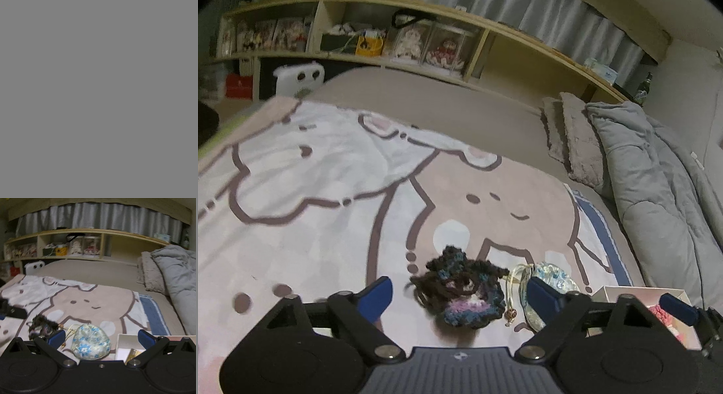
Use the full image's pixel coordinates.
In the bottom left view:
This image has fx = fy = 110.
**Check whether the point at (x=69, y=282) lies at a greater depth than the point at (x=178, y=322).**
yep

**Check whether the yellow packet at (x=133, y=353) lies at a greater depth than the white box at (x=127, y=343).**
nope

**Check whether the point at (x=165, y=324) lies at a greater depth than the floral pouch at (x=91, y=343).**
yep

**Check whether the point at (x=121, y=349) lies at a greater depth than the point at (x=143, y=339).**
yep

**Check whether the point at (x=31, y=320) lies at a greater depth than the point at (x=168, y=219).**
nope

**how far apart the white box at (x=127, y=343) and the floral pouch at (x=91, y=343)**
0.082 m

